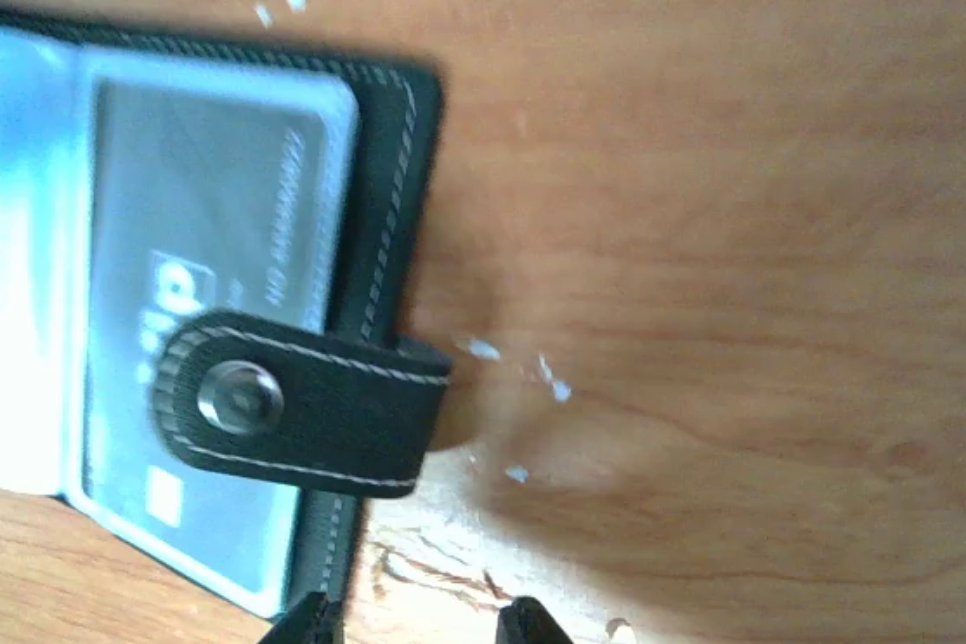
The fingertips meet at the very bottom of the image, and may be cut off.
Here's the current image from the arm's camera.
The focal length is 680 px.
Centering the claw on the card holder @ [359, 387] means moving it 0.01 m left and 0.03 m up.
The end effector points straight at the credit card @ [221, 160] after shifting 0.03 m left and 0.06 m up.
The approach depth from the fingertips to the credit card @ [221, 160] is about 0.05 m.
